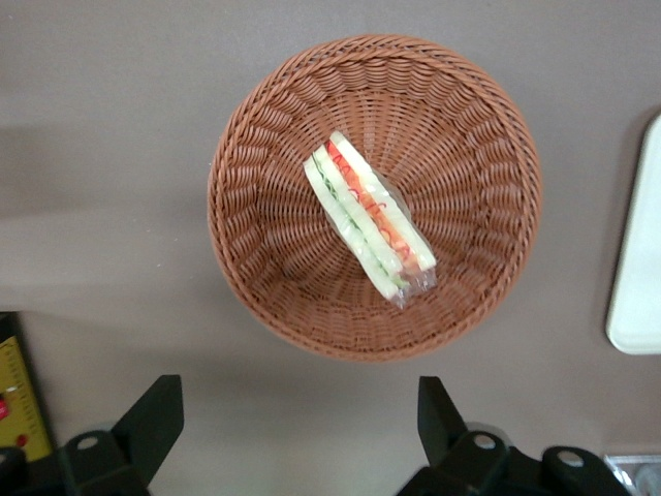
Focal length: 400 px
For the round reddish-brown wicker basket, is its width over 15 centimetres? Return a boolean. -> True
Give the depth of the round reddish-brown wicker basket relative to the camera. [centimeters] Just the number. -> 38.1
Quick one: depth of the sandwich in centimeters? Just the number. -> 30.7
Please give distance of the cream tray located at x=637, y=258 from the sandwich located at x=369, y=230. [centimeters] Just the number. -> 31.5
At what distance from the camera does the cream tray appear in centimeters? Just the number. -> 42.0
